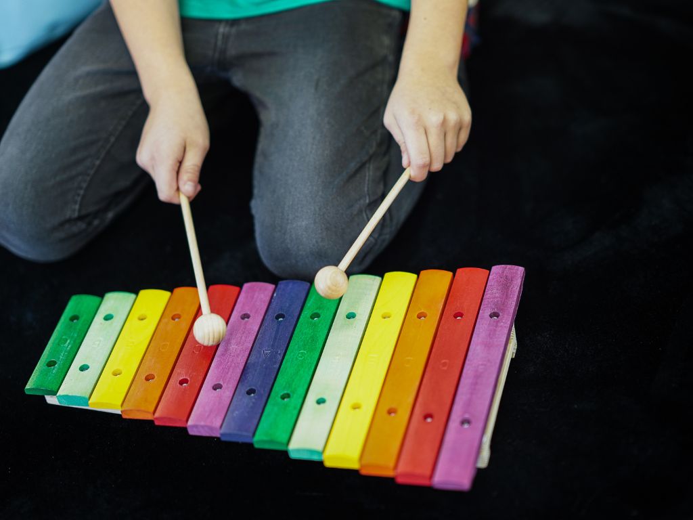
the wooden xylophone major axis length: 15.1 in
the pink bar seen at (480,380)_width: 1.0 in
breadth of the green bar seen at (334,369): 1.0 in
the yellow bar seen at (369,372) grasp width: 1.0 in
